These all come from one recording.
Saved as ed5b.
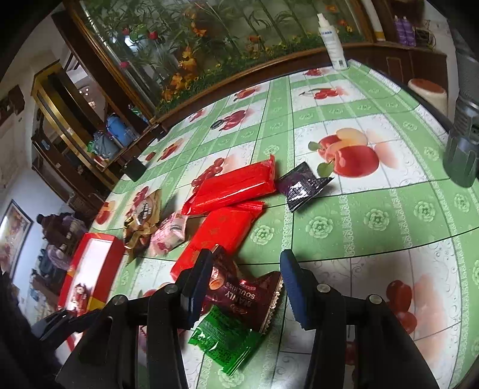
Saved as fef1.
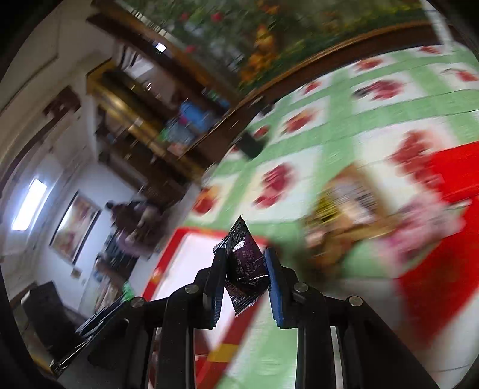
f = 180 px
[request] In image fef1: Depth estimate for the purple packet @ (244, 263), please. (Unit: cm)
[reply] around 11.5cm
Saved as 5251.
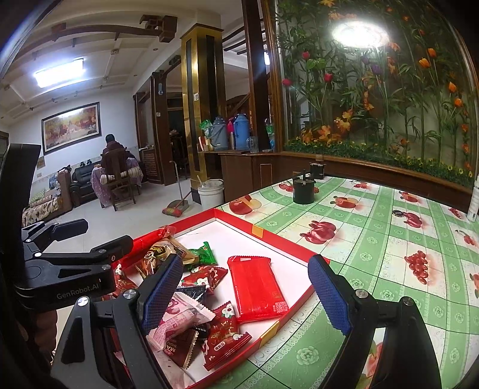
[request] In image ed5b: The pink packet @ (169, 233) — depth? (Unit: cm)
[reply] around 18.7cm
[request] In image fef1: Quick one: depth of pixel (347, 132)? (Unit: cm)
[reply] around 22.4cm
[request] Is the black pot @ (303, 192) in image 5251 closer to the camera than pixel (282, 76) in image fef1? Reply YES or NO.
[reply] YES
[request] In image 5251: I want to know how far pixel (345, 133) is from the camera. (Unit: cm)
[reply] around 114.4cm
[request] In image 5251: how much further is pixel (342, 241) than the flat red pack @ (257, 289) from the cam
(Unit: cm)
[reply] around 9.9cm
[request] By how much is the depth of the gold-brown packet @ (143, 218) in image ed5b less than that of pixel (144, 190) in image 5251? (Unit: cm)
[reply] 322.7cm
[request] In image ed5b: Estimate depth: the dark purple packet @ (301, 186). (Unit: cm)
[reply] around 15.0cm
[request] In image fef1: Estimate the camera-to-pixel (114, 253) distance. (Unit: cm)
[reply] around 357.5cm
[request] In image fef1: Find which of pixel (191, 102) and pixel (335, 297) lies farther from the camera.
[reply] pixel (191, 102)
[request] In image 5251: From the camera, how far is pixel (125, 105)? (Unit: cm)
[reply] around 364.8cm
